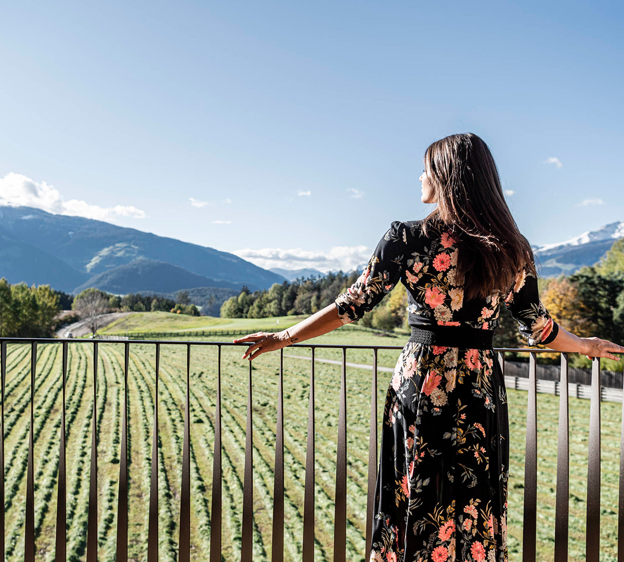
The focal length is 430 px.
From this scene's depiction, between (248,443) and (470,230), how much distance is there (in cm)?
112

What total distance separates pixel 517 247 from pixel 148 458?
16.4 m

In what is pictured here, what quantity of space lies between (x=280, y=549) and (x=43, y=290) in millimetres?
42221

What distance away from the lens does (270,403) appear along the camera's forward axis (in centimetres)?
2166

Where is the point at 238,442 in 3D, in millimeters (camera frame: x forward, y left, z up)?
(16487, 2801, -6152)

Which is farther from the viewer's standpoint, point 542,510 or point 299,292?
point 299,292

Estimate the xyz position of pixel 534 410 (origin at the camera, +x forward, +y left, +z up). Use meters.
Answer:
(1.57, -0.80, -0.47)

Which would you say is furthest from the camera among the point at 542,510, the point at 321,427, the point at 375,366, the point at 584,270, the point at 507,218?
the point at 584,270

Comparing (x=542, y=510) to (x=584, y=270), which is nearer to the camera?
(x=542, y=510)

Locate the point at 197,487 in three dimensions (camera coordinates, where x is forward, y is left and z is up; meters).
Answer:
(11.92, 3.15, -5.68)

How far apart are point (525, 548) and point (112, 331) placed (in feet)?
127

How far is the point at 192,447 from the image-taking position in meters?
15.3

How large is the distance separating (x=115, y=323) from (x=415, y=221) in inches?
1609

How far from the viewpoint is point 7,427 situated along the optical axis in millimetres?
15769

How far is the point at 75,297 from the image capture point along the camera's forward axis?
132 ft

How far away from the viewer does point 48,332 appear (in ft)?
117

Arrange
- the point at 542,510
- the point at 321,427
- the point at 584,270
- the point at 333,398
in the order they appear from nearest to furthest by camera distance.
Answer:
the point at 542,510
the point at 321,427
the point at 333,398
the point at 584,270

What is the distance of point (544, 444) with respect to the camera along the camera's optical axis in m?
17.5

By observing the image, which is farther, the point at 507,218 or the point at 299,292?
the point at 299,292

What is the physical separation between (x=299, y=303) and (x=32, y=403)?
37071 millimetres

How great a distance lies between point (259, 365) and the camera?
87.7ft

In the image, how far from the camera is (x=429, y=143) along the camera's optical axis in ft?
3.98

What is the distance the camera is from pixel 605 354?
1.38 m
